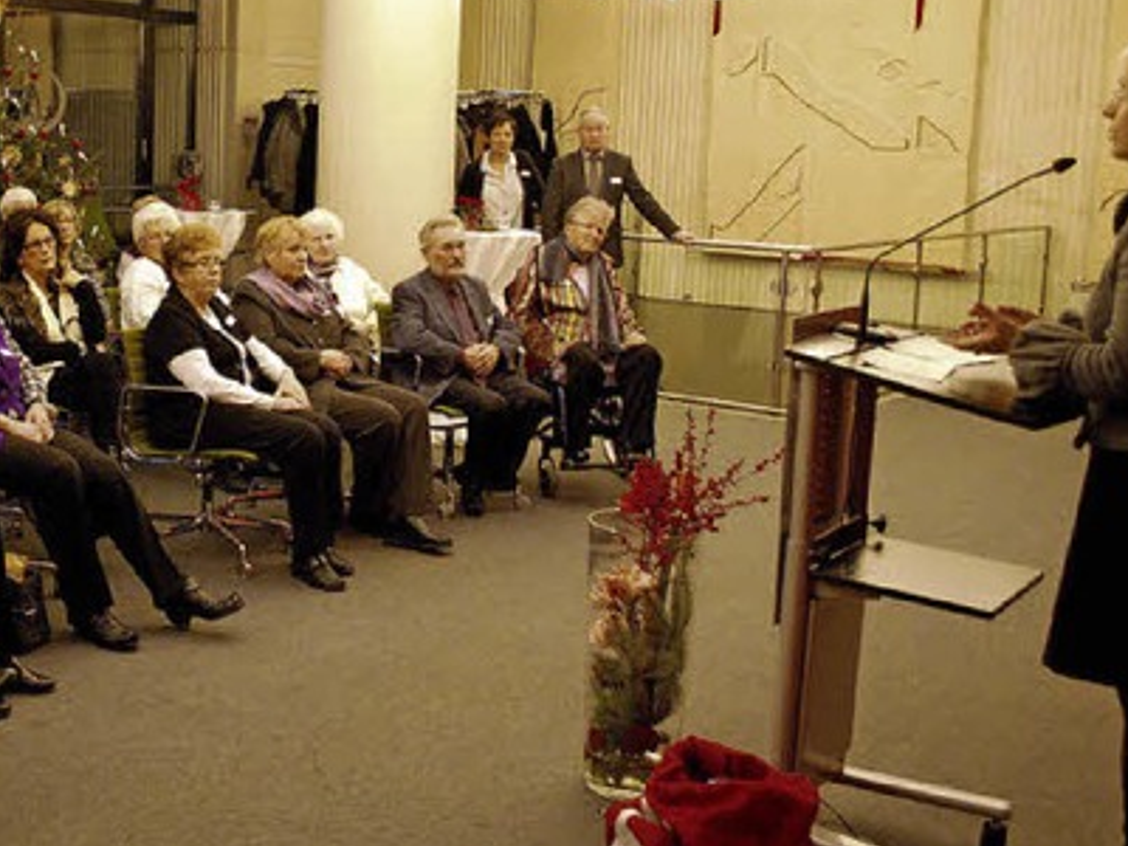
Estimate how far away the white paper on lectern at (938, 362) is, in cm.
362.2
